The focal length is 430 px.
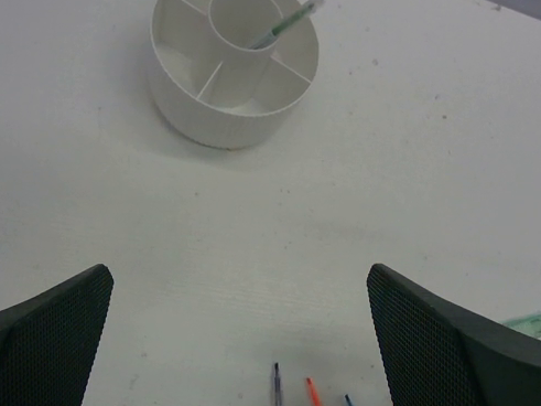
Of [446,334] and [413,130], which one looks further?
[413,130]

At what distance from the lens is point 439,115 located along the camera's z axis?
53.5 centimetres

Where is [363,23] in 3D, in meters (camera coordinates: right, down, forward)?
(0.114, -0.220, 0.540)

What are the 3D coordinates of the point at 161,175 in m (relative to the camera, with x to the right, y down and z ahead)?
(-0.105, -0.026, 0.411)

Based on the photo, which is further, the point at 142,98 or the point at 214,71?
the point at 142,98

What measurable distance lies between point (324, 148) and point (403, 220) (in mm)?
118

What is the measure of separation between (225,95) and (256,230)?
0.131 meters

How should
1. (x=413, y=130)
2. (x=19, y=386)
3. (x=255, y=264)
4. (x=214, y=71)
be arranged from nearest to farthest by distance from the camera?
1. (x=19, y=386)
2. (x=214, y=71)
3. (x=255, y=264)
4. (x=413, y=130)

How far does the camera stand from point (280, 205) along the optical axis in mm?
439

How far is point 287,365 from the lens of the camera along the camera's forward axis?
395 millimetres

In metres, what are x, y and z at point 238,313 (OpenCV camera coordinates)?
(-0.030, 0.103, 0.396)

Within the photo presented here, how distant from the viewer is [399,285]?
121mm

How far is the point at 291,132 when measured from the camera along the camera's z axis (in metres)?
0.466

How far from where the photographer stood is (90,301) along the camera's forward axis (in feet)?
0.421

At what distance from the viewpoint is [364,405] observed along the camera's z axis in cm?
40.6

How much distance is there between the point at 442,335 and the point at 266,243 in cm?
33.0

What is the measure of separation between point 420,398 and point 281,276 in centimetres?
31.5

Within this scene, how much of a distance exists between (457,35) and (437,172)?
207 millimetres

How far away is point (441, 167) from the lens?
51.4cm

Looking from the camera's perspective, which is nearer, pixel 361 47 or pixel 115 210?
pixel 115 210

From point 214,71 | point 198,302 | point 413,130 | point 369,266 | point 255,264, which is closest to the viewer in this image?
point 214,71

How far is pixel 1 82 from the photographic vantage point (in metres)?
0.391

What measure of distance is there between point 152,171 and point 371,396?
11.95 inches
